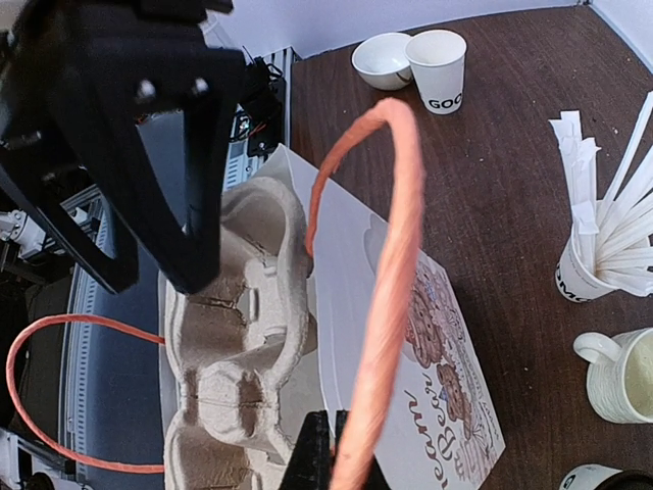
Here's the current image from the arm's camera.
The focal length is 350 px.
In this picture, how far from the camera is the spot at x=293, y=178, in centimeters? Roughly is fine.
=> around 16 centimeters
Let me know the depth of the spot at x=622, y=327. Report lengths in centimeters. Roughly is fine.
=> around 30 centimeters
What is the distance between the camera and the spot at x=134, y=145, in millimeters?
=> around 73 millimeters
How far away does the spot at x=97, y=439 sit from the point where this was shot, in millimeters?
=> around 464 millimeters
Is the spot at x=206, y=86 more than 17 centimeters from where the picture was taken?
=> no
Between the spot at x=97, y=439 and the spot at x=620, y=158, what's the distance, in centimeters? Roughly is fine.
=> around 98 centimeters
